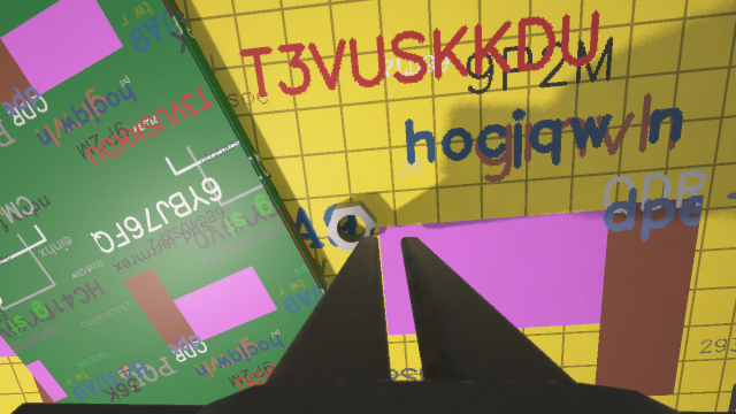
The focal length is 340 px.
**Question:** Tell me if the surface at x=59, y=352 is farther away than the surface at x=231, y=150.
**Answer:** Yes

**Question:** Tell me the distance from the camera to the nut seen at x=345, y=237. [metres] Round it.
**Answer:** 0.15

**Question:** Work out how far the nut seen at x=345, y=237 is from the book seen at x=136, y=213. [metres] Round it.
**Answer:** 0.09

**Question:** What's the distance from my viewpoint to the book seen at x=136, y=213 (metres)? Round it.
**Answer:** 0.15

